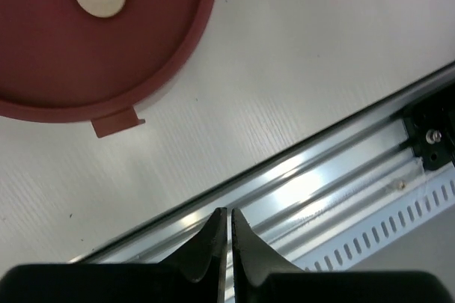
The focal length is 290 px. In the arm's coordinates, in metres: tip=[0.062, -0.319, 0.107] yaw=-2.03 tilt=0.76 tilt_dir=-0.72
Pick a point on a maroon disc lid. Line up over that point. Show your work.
Maroon disc lid: pixel (60, 64)
Going straight down, the gripper lands at: (200, 184)
Error right in the picture ≈ -0.075 m
Error up in the picture ≈ 0.072 m
Picture right, in the arm's axes = (cos(yaw), sin(yaw)) = (cos(-2.03), sin(-2.03)) = (-0.443, -0.896)
Picture up, in the arm's axes = (-sin(yaw), cos(yaw)) = (0.896, -0.443)
Move = error right × picture right + error up × picture up = -0.075 × (-0.443, -0.896) + 0.072 × (0.896, -0.443) = (0.098, 0.035) m
Target = tip + move = (0.062, -0.319) + (0.098, 0.035) = (0.160, -0.284) m
Length of the move = √(0.098² + 0.035²) = 0.104 m
Lined up already (within 0.02 m)? 0.104 ≥ 0.02, so no
